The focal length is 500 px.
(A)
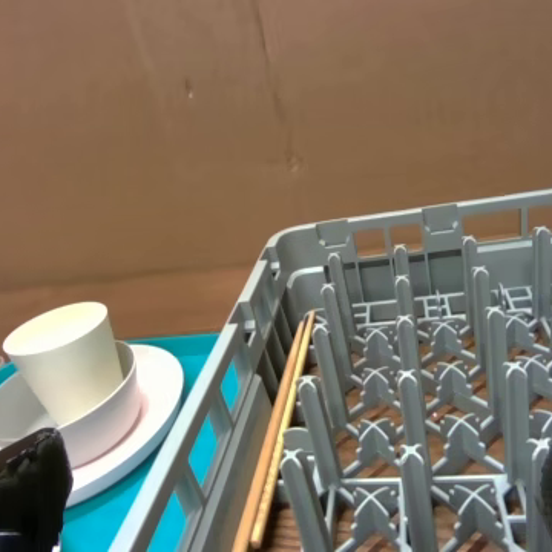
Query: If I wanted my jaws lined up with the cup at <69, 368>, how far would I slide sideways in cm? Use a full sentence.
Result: The off-center distance of the cup at <69, 368> from the gripper centerline is 17.3 centimeters to the left.
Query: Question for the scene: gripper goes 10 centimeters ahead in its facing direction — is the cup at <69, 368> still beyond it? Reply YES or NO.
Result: YES
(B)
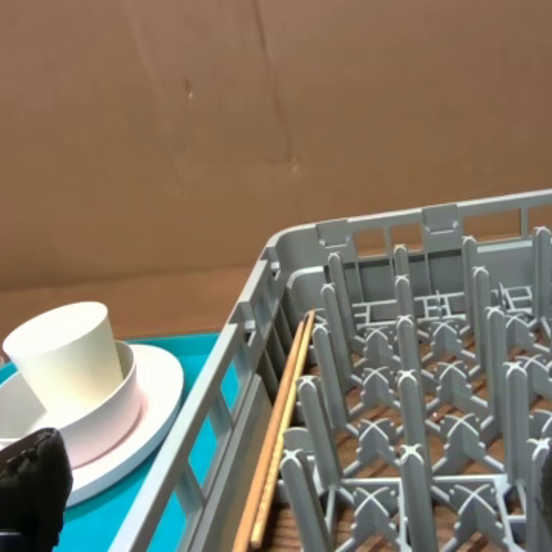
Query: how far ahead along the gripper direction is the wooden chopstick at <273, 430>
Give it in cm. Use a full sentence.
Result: The forward distance from the fingertips along the tool axis to the wooden chopstick at <273, 430> is 18.5 centimeters.
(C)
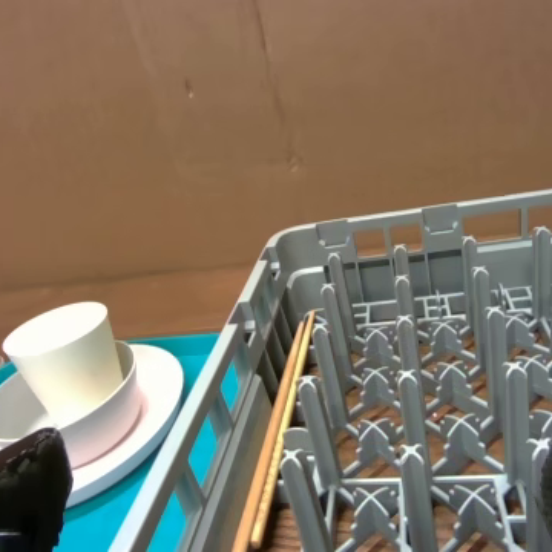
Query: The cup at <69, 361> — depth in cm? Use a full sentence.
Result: Judging by eye, the cup at <69, 361> is 36.0 centimeters from the camera.
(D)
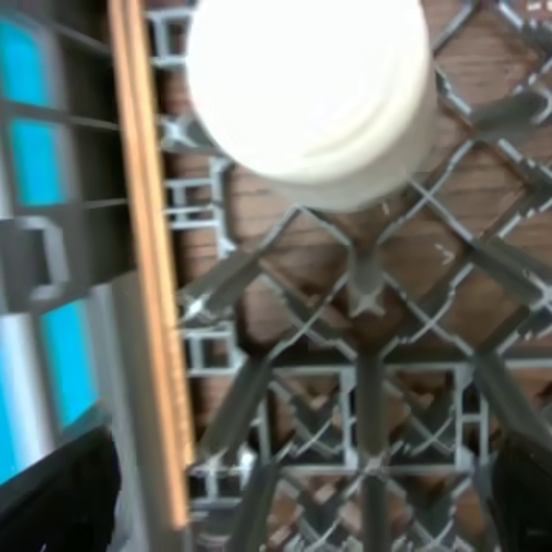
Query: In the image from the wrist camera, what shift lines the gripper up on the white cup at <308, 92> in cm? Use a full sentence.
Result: Along its own axes, the gripper should go toward the white cup at <308, 92> by 0.1 centimeters to the right and 6.1 centimeters up.
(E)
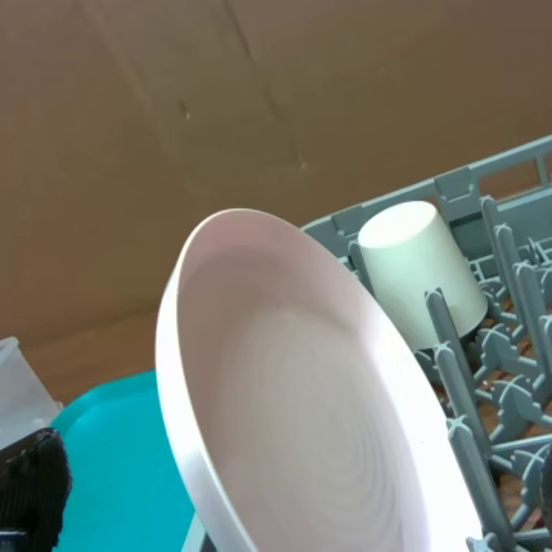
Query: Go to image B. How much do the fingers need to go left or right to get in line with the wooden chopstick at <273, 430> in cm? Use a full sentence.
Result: The lateral move that lines the hand up with the wooden chopstick at <273, 430> is 2.1 centimeters to the left.
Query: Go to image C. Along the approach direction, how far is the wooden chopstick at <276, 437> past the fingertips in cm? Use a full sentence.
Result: In the gripper's forward direction, the gap from the tips to the wooden chopstick at <276, 437> measures 17.8 centimeters.
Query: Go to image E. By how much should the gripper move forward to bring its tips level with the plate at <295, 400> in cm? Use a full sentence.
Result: The fingertips would come level with the plate at <295, 400> after a forward move of 9.6 centimeters.
